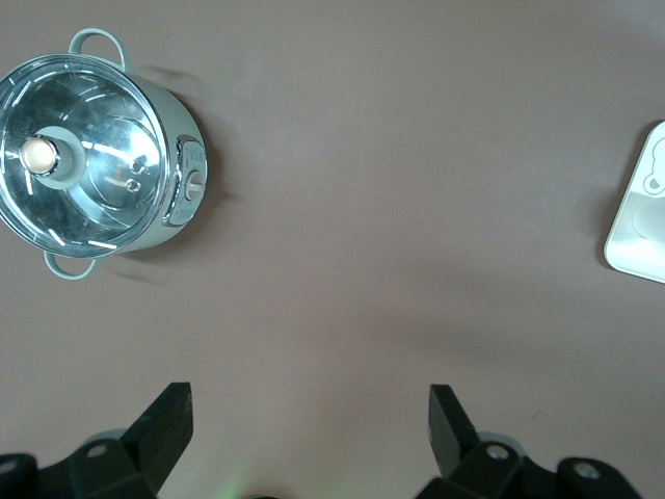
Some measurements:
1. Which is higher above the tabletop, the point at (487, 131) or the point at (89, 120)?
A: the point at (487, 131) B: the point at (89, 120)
B
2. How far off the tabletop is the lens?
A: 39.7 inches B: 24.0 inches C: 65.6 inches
B
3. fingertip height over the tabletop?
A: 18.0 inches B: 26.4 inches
A
